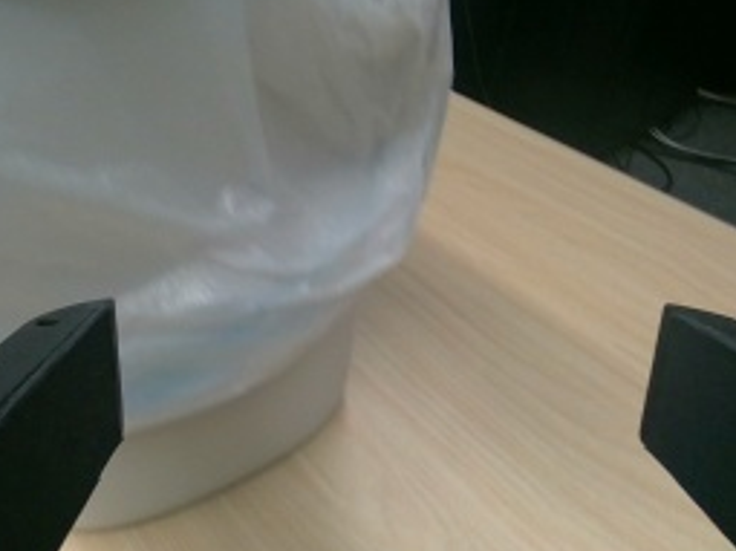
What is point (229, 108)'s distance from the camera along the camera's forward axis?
0.500 feet

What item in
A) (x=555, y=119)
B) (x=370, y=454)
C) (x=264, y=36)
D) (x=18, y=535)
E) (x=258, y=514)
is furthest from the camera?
(x=555, y=119)

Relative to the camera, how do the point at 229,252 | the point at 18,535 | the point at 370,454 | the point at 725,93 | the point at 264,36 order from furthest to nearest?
the point at 725,93 → the point at 370,454 → the point at 229,252 → the point at 264,36 → the point at 18,535

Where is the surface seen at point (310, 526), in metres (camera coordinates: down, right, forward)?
(0.114, -0.027, 0.281)

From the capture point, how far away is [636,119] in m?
1.780

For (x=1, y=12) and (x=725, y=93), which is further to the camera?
(x=725, y=93)

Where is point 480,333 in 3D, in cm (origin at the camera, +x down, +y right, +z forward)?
(3.4, 6.6, 37.9)

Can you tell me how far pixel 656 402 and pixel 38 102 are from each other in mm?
131

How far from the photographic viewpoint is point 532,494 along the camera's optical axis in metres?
0.304

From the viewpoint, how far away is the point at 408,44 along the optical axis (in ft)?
0.583

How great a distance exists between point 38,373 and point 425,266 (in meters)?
0.358

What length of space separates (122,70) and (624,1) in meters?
1.554

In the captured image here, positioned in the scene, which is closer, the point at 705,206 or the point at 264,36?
the point at 264,36

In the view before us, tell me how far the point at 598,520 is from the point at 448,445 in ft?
0.247

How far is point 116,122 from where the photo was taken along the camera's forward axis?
0.140 meters

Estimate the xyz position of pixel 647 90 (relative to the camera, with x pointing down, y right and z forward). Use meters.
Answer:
(-0.488, 0.735, 1.720)

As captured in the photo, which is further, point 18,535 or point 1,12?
point 1,12

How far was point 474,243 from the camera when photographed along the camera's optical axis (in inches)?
17.32

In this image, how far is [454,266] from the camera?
0.420 metres

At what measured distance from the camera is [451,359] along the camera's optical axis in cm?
36.2

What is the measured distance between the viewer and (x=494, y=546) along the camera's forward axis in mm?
283

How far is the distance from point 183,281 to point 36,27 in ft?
0.247

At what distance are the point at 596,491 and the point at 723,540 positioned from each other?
0.187 ft
